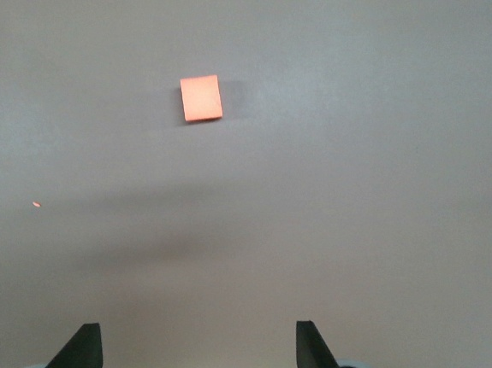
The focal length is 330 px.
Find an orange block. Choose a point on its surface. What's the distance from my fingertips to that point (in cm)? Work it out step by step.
Where the fingertips would meet: at (199, 326), depth ≈ 16.4 cm
Orange block: at (200, 90), depth ≈ 52.2 cm
Ahead = object depth - fingertip depth = 52.2 - 16.4 = 35.8 cm
Right of the fingertips ≈ -2.2 cm
Down from the fingertips ≈ -24.4 cm
Distance = √(ahead² + right² + down²) = √(35.8² + (-2.2)² + (-24.4)²) = 43.4 cm
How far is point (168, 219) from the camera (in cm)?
62.3
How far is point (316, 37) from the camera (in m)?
0.55
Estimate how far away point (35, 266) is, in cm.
65.1
